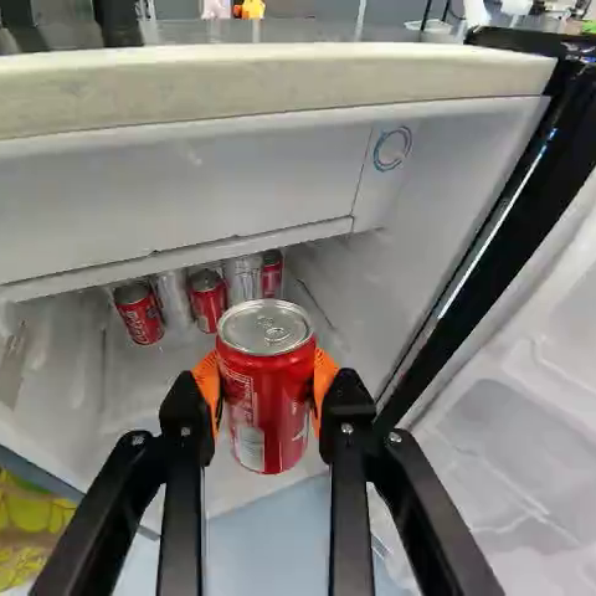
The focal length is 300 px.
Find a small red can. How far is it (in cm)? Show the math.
Location: (209, 292)
Opposite edges: (192, 302), (225, 299)
Size in the image = sqrt((225 - 192)^2 + (302 - 299)^2) = 33 px
True size: about 5.3 cm
Distance from the camera = focal length * true size / size in the image = 300 * 5.3 / 33 = 48.2 cm
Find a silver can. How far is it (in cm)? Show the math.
Location: (242, 270)
Opposite edges: (226, 282), (261, 277)
Size in the image = sqrt((261 - 226)^2 + (282 - 277)^2) = 35 px
True size: about 5.7 cm
Distance from the camera = focal length * true size / size in the image = 300 * 5.7 / 35 = 48.9 cm
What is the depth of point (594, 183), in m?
0.176
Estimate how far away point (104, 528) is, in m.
0.091
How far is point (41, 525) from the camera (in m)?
0.538
